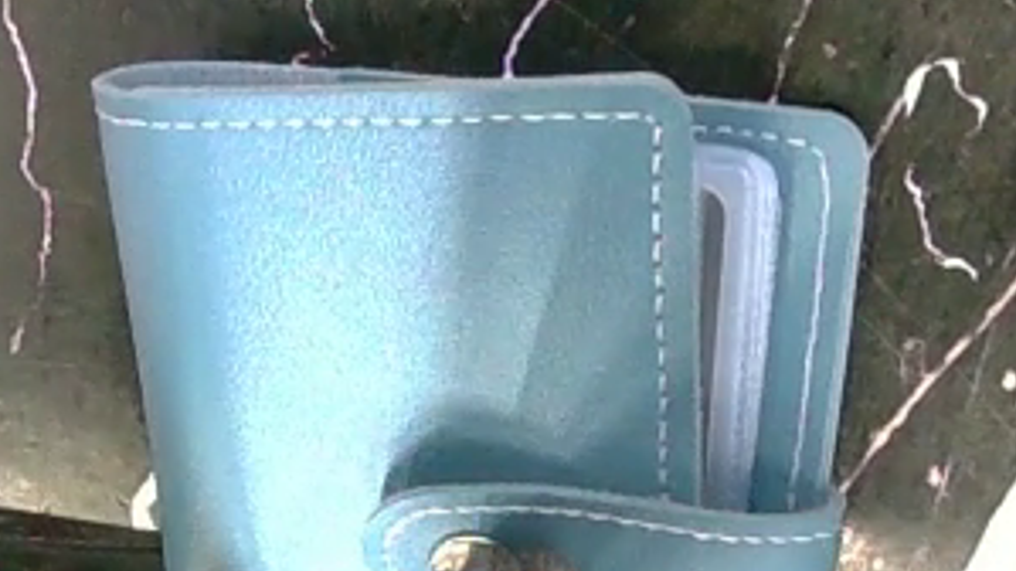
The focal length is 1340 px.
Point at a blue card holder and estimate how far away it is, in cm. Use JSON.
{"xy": [416, 293], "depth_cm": 14.2}
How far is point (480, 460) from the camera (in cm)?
14.8
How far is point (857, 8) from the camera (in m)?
0.132
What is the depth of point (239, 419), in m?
0.155
